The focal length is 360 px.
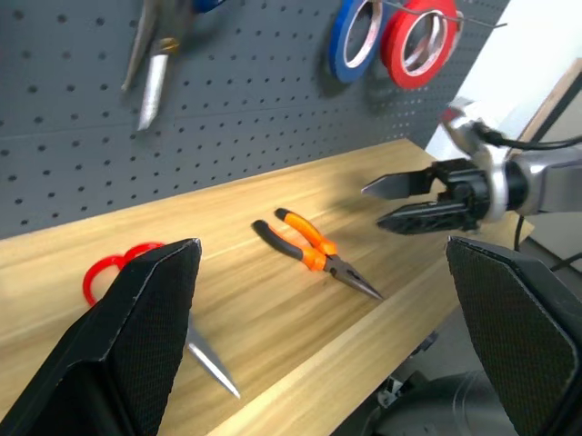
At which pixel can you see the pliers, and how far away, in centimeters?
(313, 249), 40.0 centimeters

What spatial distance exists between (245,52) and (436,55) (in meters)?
0.29

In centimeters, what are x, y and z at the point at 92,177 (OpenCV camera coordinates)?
(-18.6, -4.2, 33.7)

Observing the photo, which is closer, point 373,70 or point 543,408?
point 543,408

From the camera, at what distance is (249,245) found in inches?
16.00

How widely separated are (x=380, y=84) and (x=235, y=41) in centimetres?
27.9

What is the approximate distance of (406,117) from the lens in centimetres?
66.8

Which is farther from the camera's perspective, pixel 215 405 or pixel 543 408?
pixel 215 405

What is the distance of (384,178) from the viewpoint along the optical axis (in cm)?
40.4

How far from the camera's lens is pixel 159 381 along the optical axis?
2.91 inches

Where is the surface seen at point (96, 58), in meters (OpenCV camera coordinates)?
(-0.146, -0.125, 0.270)

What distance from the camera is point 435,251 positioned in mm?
496

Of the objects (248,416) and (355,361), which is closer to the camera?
(248,416)

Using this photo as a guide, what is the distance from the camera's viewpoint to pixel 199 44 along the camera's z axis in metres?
0.31

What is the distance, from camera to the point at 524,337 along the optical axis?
2.74 inches

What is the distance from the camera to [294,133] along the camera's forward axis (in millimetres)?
490

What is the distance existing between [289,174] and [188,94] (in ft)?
0.70

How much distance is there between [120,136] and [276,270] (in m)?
0.20
